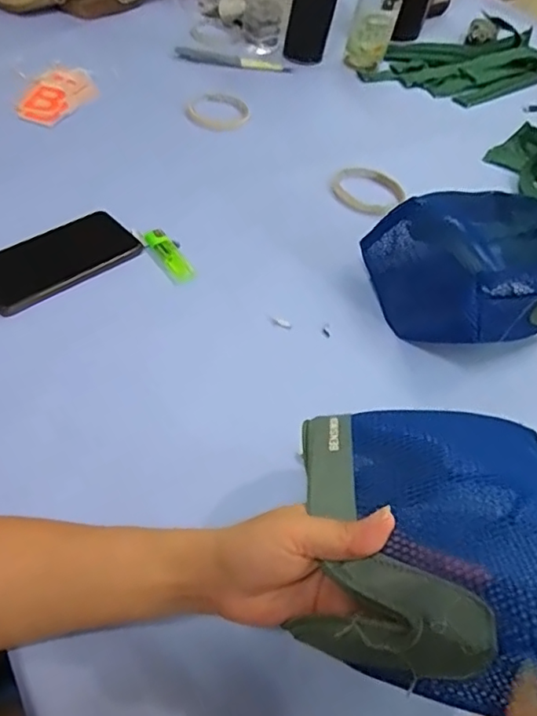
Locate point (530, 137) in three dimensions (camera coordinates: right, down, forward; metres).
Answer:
(0.362, -0.308, 0.867)

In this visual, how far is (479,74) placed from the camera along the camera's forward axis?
3.188ft

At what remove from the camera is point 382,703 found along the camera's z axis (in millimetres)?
312

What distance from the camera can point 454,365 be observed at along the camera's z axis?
572mm

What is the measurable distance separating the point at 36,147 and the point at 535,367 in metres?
0.665

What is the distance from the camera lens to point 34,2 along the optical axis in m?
0.907

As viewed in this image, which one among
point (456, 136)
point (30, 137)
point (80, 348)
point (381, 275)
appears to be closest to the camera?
point (80, 348)

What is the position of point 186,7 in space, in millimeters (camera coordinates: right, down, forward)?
(-155, -626, 1026)

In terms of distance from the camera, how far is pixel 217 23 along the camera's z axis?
3.232 feet

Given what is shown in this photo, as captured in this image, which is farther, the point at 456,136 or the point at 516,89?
the point at 516,89

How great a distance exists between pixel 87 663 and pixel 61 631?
30 mm

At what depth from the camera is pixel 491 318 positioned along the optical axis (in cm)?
51.0

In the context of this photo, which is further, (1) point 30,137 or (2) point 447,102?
(2) point 447,102

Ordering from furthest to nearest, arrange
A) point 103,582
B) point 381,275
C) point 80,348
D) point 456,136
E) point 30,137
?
1. point 456,136
2. point 30,137
3. point 381,275
4. point 80,348
5. point 103,582

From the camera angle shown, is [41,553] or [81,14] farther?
[81,14]

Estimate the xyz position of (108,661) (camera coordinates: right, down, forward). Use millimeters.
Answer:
(-100, 190, 324)

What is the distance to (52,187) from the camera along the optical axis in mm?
742

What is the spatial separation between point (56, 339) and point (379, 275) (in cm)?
34.1

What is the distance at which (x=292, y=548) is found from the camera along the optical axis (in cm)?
28.2

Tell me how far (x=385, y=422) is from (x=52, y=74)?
0.718 metres

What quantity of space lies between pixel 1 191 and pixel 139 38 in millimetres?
375

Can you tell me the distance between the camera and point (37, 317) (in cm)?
50.5

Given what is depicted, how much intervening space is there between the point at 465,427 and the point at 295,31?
2.607ft
